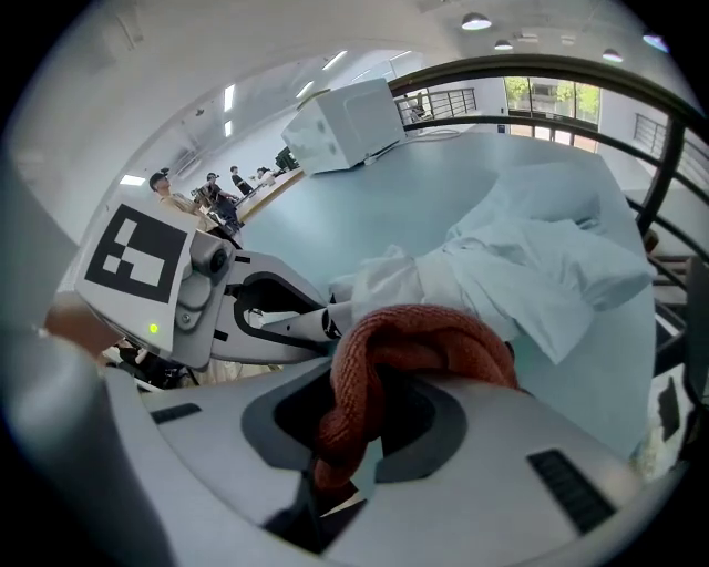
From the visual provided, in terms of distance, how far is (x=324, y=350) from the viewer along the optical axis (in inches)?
6.13

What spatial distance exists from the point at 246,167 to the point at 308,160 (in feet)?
17.62

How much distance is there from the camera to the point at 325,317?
0.14 m

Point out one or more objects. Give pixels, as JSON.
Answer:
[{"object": "canopy", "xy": [521, 266]}, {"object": "single rust-coloured cloth", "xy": [412, 333]}]

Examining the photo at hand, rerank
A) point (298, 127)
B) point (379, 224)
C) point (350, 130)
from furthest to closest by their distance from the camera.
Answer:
1. point (298, 127)
2. point (350, 130)
3. point (379, 224)

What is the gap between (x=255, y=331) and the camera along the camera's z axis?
0.12 meters

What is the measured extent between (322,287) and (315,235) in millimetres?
149

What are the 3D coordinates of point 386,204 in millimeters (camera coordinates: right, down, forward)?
(51, -137, 292)

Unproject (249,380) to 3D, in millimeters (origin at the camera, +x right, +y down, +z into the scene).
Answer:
(-51, 48, 64)

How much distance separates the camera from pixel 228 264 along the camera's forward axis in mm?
121

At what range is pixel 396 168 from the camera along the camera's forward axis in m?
0.39

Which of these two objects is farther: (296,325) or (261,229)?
(261,229)

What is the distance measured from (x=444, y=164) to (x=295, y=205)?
0.47m

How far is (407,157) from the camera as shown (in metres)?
0.41

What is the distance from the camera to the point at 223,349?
0.311 feet

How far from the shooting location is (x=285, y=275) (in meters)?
0.16

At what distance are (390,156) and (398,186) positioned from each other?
259mm

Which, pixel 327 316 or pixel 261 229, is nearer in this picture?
pixel 327 316
